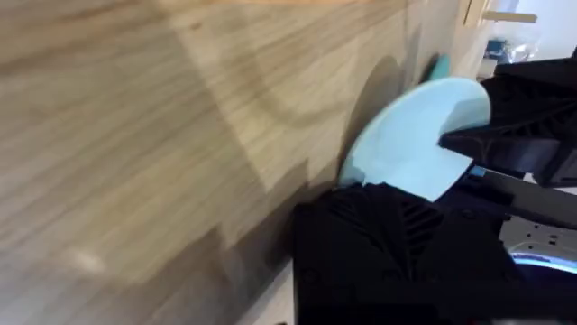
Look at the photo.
Question: depth check: point column 124, row 181 vs point column 276, row 44, which is farther
Answer: point column 276, row 44

Question: I need to know: is point column 75, row 135 nearer the camera than point column 514, row 199 is? (Y/N)
Answer: Y

Question: Which is farther out, point column 111, row 145 or point column 281, row 169?
Answer: point column 281, row 169

